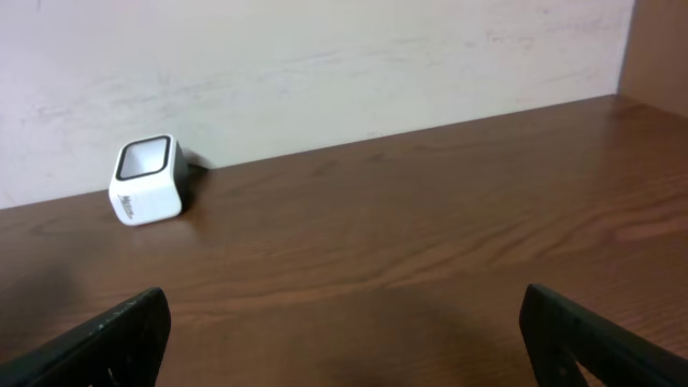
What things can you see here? A small white block-like object, a brown wood-grain surface, a pale wall, and two dark gripper fingers.
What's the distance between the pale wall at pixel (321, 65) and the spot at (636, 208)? ~45 cm
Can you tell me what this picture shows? A robot gripper's view of a mostly bare brown wooden surface with a small white object sitting near a pale wall.
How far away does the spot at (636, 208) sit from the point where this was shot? ~35 cm
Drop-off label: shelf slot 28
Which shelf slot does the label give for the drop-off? Slot 28
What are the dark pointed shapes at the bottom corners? The gripper's fingers
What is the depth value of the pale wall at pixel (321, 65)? ~56 cm
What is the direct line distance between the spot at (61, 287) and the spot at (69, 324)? ~8 cm
